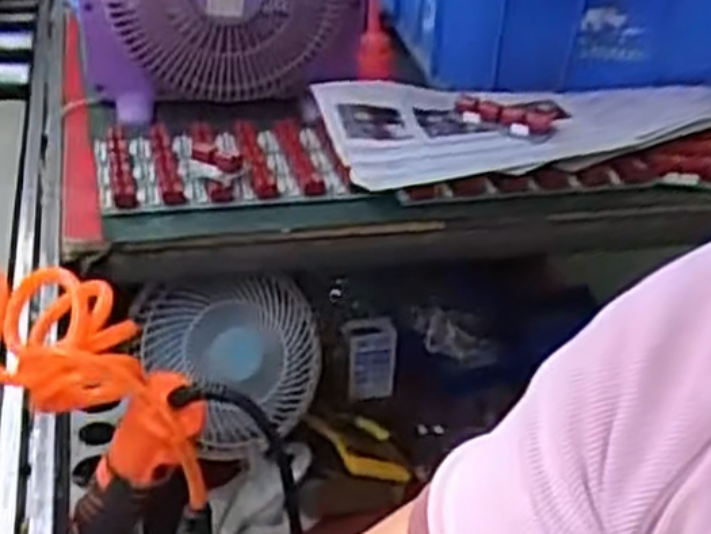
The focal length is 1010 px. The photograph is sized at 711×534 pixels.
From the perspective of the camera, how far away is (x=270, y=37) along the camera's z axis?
1.081 metres

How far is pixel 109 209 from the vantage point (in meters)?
0.930

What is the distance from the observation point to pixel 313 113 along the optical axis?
3.629ft

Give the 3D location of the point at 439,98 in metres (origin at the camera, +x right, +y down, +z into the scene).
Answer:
(0.091, -0.184, 1.140)

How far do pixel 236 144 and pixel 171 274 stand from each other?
6.16 inches

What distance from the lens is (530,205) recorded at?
40.14 inches

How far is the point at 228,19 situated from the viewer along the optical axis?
1067mm

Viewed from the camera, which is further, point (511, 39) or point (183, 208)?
point (511, 39)

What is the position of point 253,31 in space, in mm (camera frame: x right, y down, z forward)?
(-107, -243, 1069)

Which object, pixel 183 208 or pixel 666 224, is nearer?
pixel 183 208

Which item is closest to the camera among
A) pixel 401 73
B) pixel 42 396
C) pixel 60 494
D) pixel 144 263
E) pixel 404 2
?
pixel 42 396

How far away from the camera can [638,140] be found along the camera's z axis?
1.077 m

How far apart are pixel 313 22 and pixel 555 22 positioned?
30.4 cm

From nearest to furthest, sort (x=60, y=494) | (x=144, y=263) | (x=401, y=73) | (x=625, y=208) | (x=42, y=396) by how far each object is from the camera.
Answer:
(x=42, y=396) → (x=60, y=494) → (x=144, y=263) → (x=625, y=208) → (x=401, y=73)

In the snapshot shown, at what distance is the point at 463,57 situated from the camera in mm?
1226

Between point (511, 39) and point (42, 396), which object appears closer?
point (42, 396)

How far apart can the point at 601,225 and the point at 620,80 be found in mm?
283

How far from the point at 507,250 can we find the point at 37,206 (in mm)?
482

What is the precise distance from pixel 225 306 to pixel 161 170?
15.0cm

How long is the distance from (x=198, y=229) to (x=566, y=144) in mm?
391

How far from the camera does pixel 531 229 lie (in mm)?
1028

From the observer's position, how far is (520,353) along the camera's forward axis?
134.6cm

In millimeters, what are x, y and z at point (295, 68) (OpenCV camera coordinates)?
(-66, -214, 1117)
